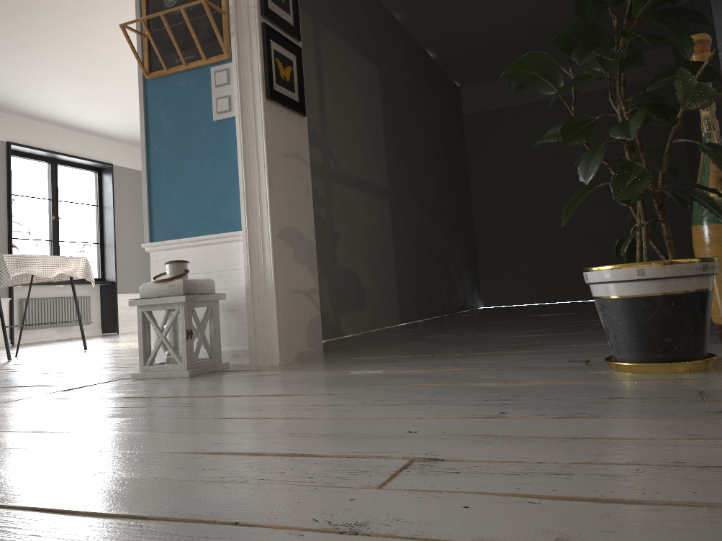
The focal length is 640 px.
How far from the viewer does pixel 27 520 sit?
2.88 ft

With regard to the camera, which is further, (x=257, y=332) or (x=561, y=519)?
(x=257, y=332)

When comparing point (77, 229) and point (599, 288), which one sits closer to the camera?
point (599, 288)

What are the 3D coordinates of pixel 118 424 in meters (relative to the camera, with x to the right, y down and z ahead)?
(-0.59, 0.37, 1.59)

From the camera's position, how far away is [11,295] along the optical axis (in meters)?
8.09

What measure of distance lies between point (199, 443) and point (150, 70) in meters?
2.34

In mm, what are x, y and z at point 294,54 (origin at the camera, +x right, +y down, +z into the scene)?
(-331, -1069, 3082)

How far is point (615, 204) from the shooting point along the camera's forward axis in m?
7.83

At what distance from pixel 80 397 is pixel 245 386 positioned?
57 cm

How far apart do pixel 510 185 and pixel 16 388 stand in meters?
6.79

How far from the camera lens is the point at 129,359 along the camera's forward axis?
3839 mm

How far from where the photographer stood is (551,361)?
2135 millimetres

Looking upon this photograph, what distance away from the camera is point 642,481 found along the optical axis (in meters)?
0.83

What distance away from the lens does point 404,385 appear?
6.09 ft

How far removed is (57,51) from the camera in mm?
6378

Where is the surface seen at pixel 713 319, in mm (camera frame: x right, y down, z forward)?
(1250, 171, 2279)

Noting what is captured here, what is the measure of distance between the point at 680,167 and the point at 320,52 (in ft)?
16.9

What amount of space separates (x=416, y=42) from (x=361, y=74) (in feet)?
6.39

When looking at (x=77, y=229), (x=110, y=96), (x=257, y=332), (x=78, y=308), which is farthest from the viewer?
(x=77, y=229)

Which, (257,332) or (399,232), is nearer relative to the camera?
(257,332)

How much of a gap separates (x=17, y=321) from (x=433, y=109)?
6.09m

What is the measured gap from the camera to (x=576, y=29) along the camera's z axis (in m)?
1.83

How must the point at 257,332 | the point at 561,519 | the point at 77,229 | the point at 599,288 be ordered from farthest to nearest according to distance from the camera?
the point at 77,229, the point at 257,332, the point at 599,288, the point at 561,519
